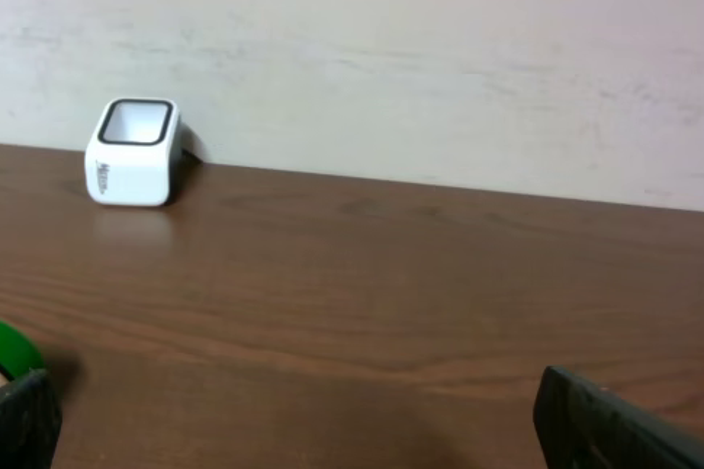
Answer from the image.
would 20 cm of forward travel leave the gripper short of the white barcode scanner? Yep
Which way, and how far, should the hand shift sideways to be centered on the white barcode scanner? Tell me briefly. Close to 16.6 cm to the left.
